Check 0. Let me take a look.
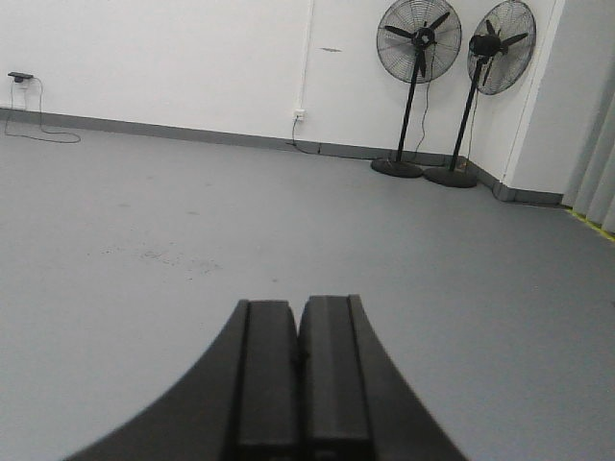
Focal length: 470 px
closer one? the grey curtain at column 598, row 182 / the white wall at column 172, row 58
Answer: The grey curtain
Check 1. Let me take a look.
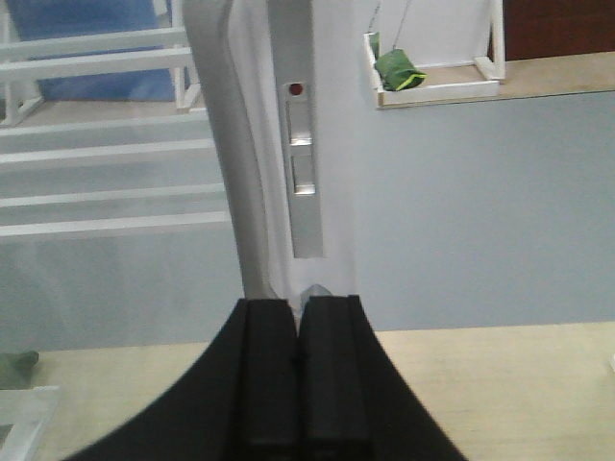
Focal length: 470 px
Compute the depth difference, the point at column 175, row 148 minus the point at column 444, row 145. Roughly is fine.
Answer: -1.8 m
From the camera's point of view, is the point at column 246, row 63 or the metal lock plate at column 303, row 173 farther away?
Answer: The metal lock plate at column 303, row 173
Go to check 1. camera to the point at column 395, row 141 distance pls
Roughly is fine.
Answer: 2.2 m
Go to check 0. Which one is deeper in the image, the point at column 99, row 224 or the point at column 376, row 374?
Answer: The point at column 99, row 224
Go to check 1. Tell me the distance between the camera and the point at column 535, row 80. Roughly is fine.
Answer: 2.6 m
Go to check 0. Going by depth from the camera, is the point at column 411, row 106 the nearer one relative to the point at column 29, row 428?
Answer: No
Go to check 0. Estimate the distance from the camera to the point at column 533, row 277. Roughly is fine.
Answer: 2.2 m
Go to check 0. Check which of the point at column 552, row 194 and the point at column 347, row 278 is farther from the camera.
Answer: The point at column 552, row 194
